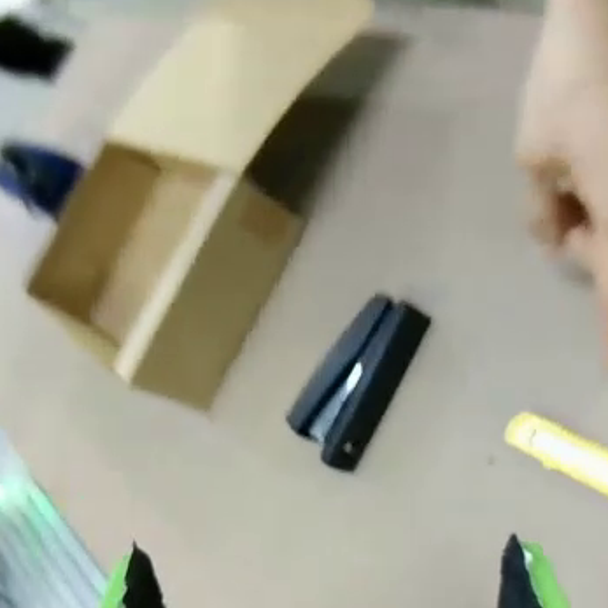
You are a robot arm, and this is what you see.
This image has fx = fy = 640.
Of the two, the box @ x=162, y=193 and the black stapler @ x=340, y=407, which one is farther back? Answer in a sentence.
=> When the box @ x=162, y=193 and the black stapler @ x=340, y=407 are compared by camera distance, the farther is the box.
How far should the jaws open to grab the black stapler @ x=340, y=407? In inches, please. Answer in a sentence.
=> The black stapler @ x=340, y=407 has a width of 2.1 inches.
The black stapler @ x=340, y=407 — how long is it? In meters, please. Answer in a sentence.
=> The estimated length of the black stapler @ x=340, y=407 is 0.107 meters.
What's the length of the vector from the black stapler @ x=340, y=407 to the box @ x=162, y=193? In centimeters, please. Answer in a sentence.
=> The segment joining the black stapler @ x=340, y=407 and the box @ x=162, y=193 has a length of 37.1 centimeters.
